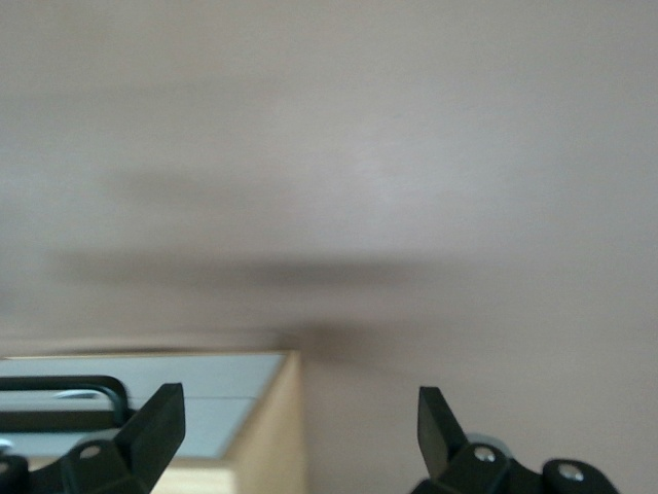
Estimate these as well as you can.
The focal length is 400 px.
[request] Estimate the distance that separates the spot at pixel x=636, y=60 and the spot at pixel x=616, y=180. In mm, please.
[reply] ~112 millimeters
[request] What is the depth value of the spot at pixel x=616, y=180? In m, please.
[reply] ~0.38 meters
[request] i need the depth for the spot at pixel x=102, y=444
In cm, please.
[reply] ~11 centimeters
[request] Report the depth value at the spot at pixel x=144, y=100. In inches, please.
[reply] ~16 inches
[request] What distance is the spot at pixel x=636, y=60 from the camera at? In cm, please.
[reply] ~37 centimeters
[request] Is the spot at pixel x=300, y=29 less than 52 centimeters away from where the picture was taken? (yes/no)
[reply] yes
